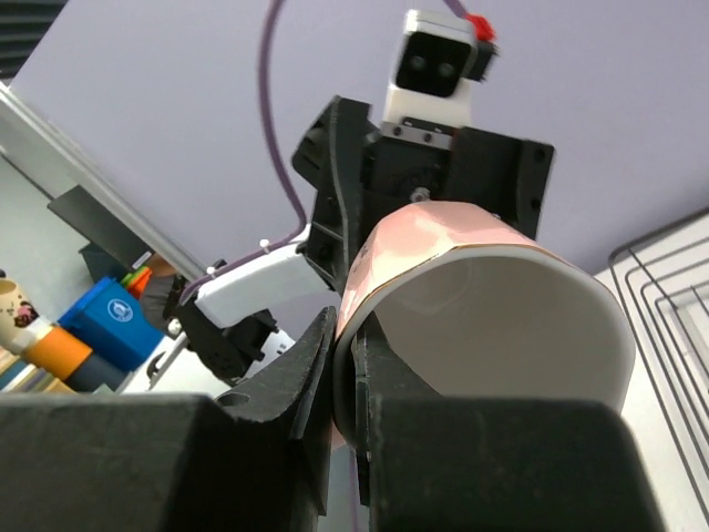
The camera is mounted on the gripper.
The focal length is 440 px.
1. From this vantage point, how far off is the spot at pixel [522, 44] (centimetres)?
61.5
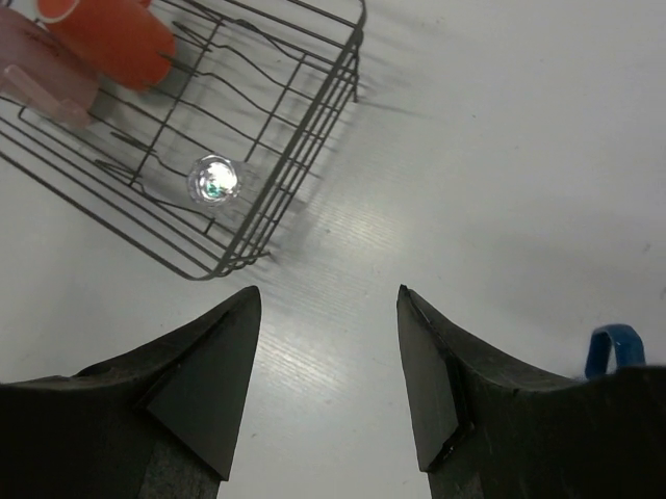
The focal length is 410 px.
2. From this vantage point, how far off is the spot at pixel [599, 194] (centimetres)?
34.5
